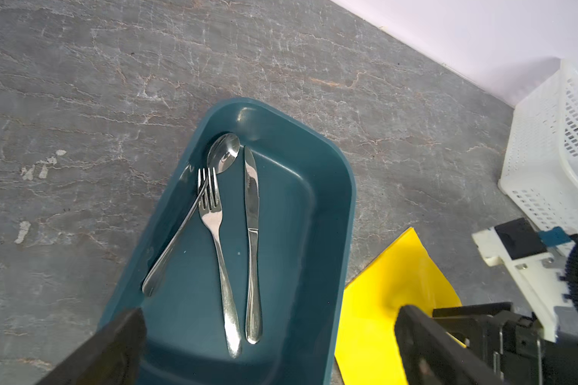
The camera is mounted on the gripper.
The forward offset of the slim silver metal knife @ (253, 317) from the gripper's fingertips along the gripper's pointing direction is 10.4 centimetres.
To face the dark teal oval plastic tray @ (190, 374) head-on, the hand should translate 6.0 centimetres left and 14.5 centimetres down.
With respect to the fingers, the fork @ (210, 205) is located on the left.
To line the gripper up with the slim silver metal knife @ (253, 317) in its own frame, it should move 0.8 centimetres left and 13.8 centimetres down.
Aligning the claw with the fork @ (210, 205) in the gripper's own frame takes 5.2 centimetres left and 5.6 centimetres down.
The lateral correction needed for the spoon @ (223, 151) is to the left.
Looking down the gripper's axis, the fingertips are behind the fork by 16.5 centimetres.
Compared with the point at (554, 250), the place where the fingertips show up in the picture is lower.
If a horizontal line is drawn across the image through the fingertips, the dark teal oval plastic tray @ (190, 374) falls below it.
